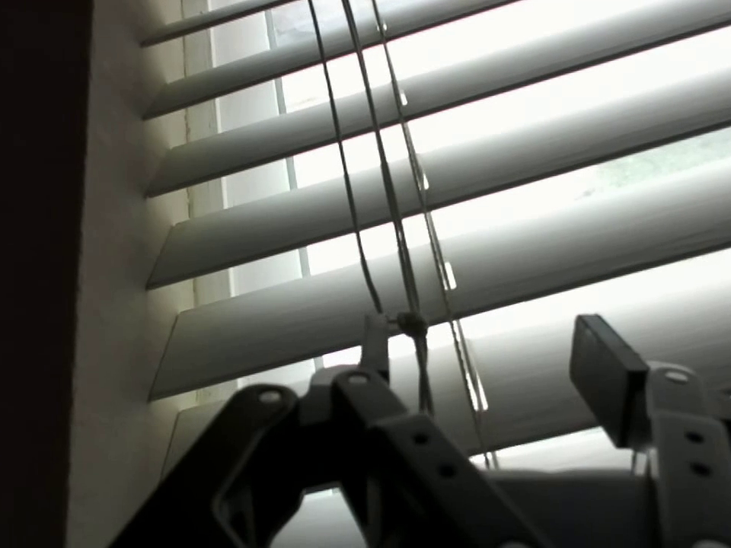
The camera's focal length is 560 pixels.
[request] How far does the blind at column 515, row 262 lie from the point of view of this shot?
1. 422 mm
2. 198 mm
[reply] 2
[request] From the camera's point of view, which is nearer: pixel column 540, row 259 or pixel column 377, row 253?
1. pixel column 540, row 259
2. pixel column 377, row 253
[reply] 1
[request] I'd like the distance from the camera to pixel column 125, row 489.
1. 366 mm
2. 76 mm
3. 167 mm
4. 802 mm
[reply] 3
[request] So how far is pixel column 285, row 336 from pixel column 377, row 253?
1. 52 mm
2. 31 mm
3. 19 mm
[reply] 1
